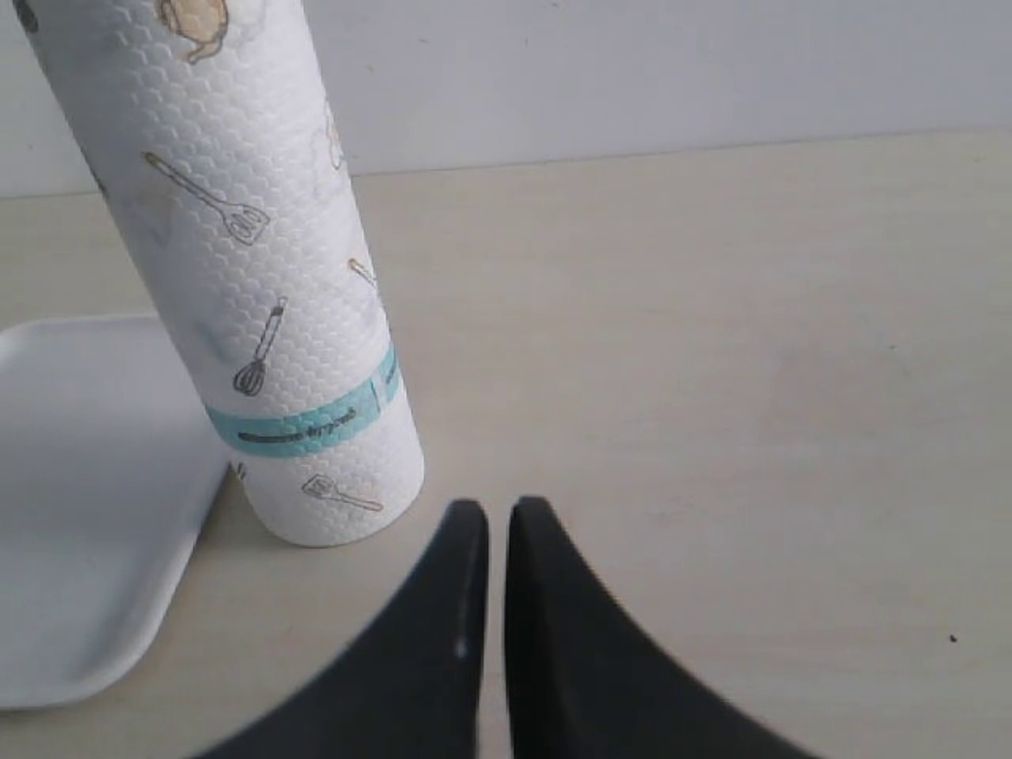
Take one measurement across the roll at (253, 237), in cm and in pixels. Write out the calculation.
True size ≈ 7.8 cm
Edges: (147, 288), (352, 192)
Size in the image = √((352 - 147)² + (288 - 192)²) = 226 px
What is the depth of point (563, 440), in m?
0.385
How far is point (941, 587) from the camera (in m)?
0.299
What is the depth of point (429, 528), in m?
0.348
